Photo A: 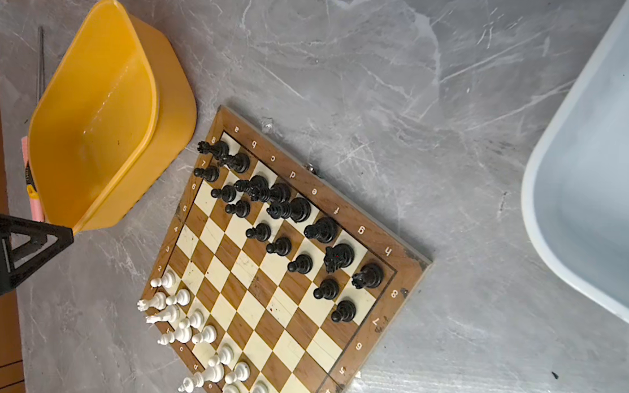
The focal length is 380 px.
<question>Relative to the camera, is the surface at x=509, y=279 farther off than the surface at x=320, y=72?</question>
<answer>no</answer>
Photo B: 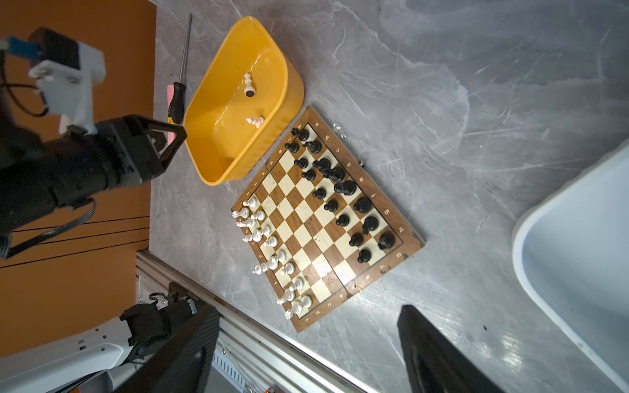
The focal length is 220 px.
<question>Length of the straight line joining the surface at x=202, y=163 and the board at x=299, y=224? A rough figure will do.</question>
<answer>around 222 mm</answer>
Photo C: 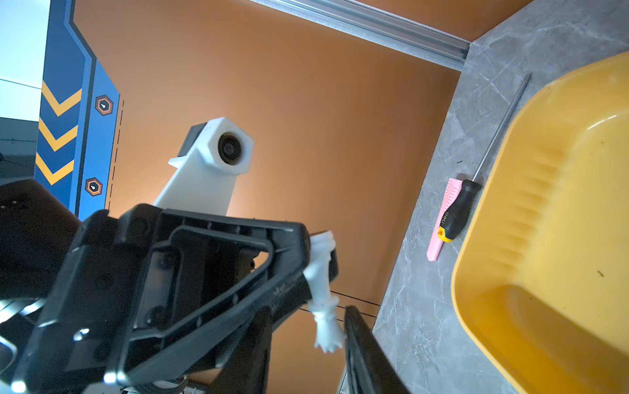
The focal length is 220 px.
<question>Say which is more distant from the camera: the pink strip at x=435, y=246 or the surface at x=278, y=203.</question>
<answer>the surface at x=278, y=203</answer>
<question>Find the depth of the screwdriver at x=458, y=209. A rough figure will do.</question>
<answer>around 343 mm</answer>
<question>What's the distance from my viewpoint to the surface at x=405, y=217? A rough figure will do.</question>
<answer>around 571 mm</answer>
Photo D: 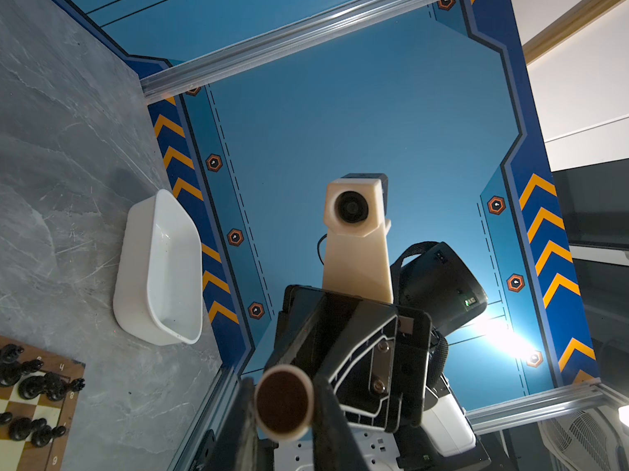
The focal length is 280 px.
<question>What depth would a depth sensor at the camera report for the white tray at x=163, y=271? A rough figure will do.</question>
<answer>around 517 mm</answer>
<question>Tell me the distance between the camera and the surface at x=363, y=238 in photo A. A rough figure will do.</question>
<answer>around 297 mm</answer>
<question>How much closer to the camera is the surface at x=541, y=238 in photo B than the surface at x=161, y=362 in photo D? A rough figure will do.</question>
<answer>234 mm</answer>
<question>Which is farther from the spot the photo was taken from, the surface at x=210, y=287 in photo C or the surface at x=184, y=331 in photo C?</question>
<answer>the surface at x=210, y=287 in photo C</answer>
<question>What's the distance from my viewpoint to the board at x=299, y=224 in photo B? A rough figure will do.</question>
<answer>around 348 mm</answer>
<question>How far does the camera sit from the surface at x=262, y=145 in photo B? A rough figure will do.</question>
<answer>around 361 mm</answer>
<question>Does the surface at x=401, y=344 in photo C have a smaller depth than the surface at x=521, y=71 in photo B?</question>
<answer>no</answer>
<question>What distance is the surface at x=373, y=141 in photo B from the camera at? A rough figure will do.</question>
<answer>around 300 mm</answer>
